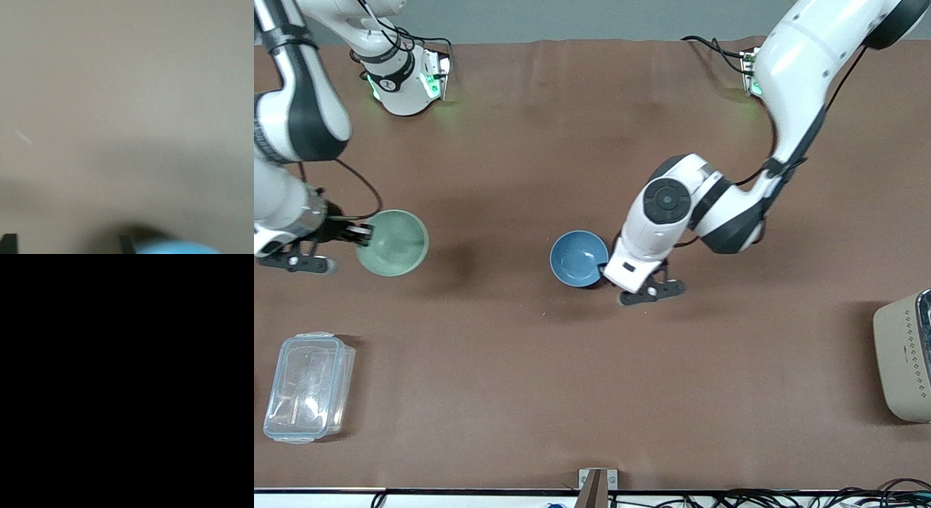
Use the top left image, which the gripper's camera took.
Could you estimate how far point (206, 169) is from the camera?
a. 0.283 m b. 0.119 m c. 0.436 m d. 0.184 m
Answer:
a
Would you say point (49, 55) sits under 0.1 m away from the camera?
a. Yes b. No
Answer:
b
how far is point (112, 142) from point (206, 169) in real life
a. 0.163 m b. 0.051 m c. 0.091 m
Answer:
c
